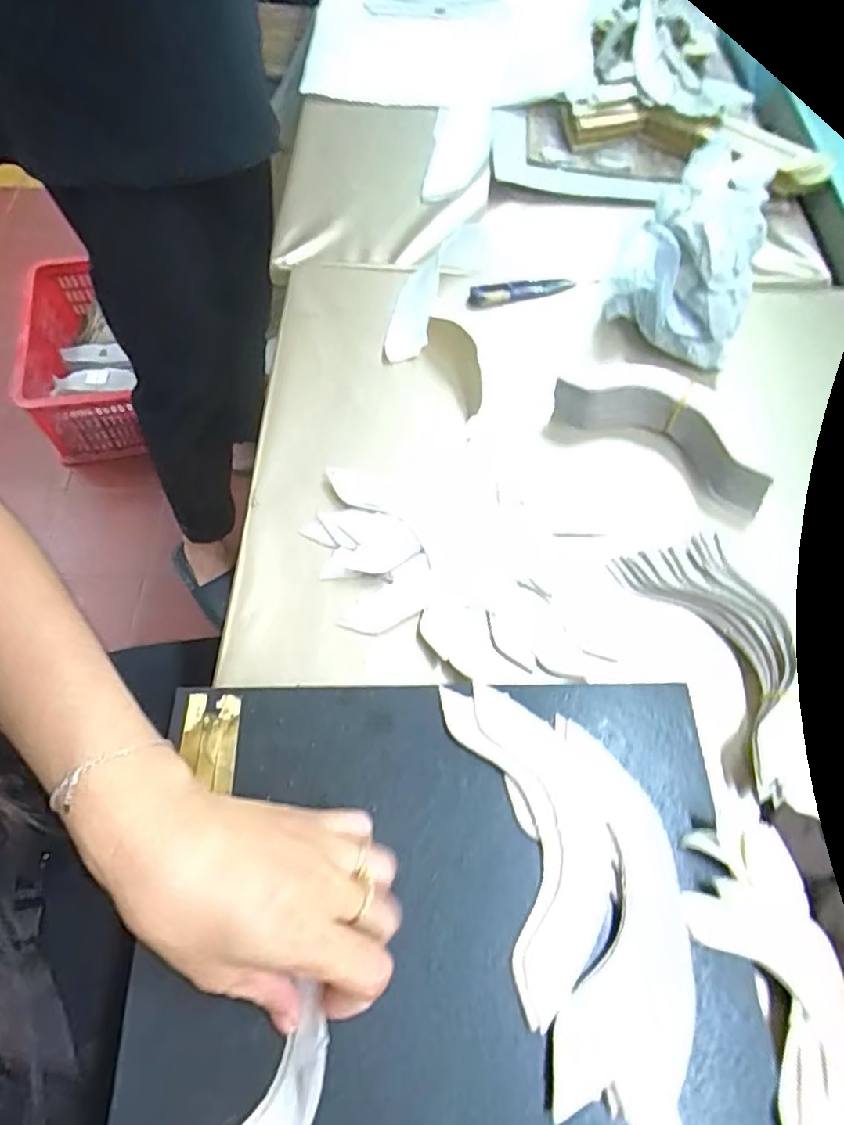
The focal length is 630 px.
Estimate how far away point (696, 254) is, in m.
0.493
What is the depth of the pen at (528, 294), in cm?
57.3
